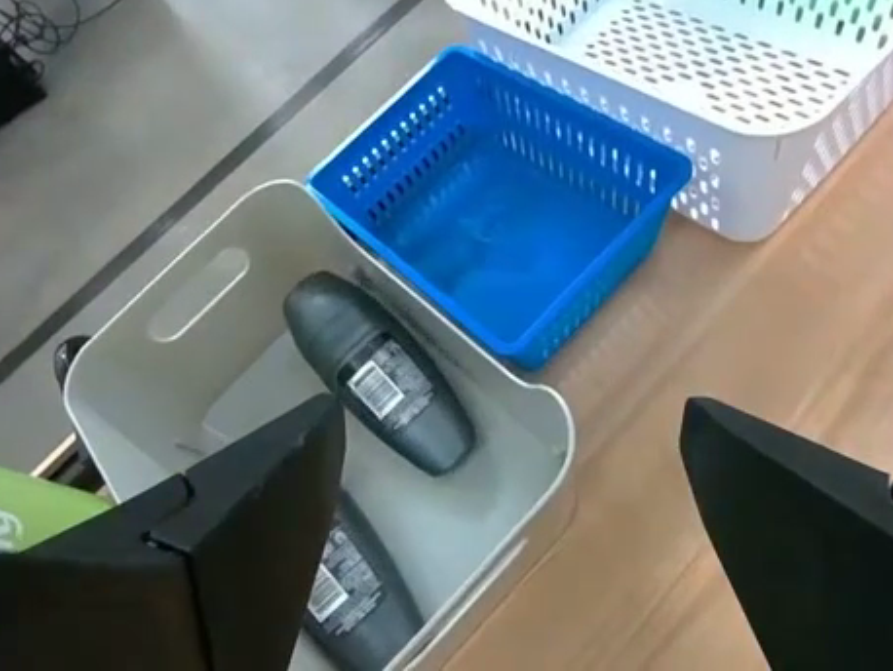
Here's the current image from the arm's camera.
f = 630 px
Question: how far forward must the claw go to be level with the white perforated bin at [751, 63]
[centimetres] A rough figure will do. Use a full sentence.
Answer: Counting only the direction the gripper points, the white perforated bin at [751, 63] is ahead of the jaw tips by 27 cm.

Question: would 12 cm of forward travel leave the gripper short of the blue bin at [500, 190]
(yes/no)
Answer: Yes.

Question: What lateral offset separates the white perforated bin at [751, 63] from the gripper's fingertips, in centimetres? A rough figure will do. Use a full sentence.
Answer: For the fingers to line up with the white perforated bin at [751, 63], the hand should shift 15 cm to the right.

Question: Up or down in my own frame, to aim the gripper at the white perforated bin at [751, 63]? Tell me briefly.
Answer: Go up.

